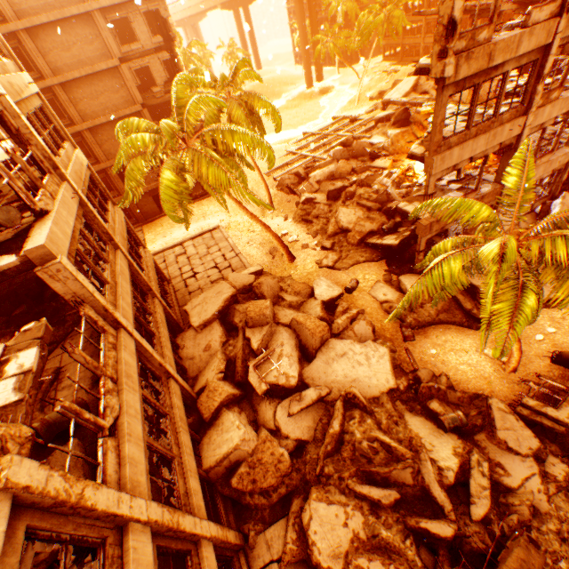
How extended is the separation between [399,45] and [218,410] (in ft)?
225

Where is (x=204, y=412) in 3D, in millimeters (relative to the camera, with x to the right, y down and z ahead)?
(-2991, 4830, 10695)

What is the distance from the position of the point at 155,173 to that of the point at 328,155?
1711 centimetres

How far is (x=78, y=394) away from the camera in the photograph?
7141mm

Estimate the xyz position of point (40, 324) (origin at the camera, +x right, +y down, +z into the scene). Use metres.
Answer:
(-4.72, 0.78, 5.50)

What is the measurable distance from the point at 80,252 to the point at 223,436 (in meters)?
7.53

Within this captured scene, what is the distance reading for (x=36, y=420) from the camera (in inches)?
259

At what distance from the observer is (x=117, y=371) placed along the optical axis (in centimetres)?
724

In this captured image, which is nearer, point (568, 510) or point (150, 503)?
point (150, 503)

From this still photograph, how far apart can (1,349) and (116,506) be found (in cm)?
336

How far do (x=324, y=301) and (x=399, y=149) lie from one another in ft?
61.3

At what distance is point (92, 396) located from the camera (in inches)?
276

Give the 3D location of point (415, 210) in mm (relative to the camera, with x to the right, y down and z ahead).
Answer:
(3416, -1934, 7410)

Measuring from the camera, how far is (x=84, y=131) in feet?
76.3

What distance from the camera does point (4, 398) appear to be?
4266mm

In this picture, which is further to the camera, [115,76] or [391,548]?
[115,76]

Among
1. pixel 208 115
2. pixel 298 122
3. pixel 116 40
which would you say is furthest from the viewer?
pixel 298 122

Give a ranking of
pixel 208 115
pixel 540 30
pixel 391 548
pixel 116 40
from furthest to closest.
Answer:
pixel 116 40
pixel 208 115
pixel 540 30
pixel 391 548

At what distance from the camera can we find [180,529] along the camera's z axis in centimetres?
611

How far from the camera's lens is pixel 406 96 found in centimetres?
3198

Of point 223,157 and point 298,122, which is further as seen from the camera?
point 298,122

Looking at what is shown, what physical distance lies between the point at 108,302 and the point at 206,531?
6.57 metres

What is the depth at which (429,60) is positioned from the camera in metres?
9.53
